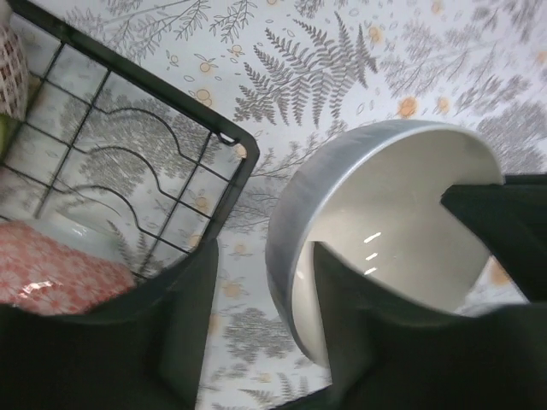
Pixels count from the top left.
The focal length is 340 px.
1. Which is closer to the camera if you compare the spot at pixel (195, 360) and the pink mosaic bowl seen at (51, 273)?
I'd say the spot at pixel (195, 360).
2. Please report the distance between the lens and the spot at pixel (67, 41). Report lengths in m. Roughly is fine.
0.22 m or so.
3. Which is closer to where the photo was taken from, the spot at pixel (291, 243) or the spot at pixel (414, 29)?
That would be the spot at pixel (291, 243).
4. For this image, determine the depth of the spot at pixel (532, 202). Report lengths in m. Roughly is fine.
About 0.13 m from the camera.
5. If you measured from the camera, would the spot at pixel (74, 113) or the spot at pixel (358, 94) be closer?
The spot at pixel (74, 113) is nearer the lens.
